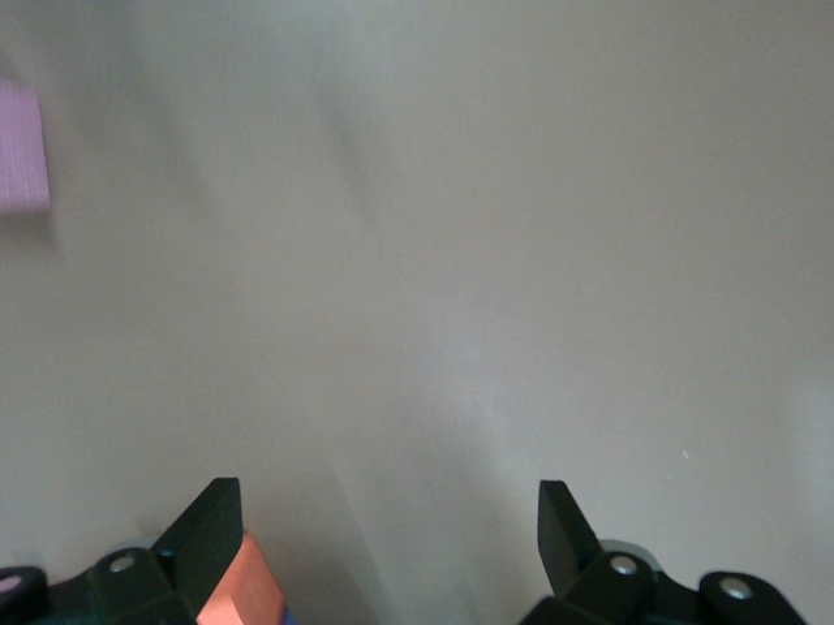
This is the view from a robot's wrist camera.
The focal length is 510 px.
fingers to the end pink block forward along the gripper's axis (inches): 4.9
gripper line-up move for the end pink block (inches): 8.3 left, then 4.9 up
